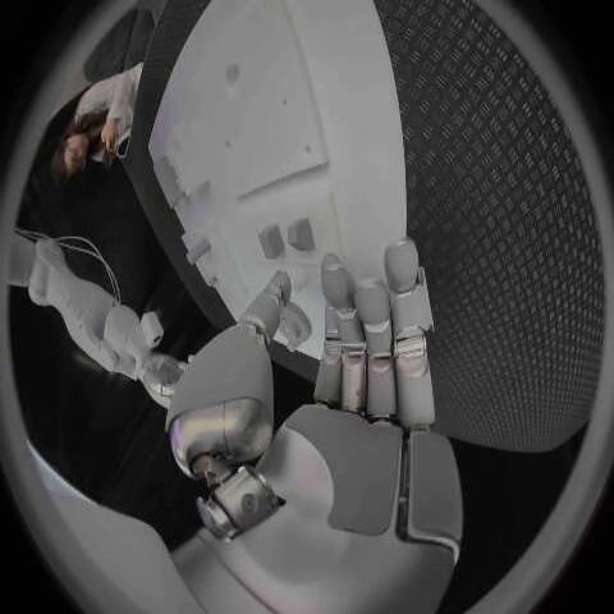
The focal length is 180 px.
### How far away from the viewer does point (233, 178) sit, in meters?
About 0.143m from the camera.

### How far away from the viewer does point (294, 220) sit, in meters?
About 0.141m from the camera.

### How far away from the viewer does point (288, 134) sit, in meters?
About 0.098m from the camera.

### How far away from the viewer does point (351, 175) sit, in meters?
About 0.104m from the camera.

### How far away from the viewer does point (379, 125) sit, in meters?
About 0.077m from the camera.

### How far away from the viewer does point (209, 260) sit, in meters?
About 0.269m from the camera.

